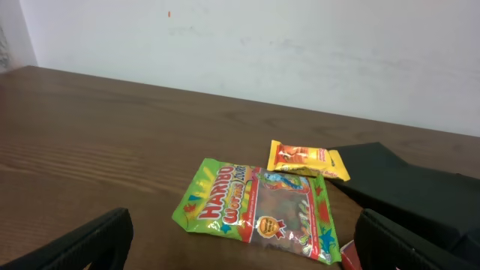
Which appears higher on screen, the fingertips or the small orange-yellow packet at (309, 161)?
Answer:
The small orange-yellow packet at (309, 161) is higher in the picture.
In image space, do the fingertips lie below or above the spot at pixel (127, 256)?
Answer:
In the frame, the fingertips are above the spot at pixel (127, 256).
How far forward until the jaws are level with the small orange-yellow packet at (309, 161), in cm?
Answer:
Close to 25.1 cm.
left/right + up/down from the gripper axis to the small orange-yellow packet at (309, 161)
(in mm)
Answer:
You'd move 105 mm to the right and 131 mm down.
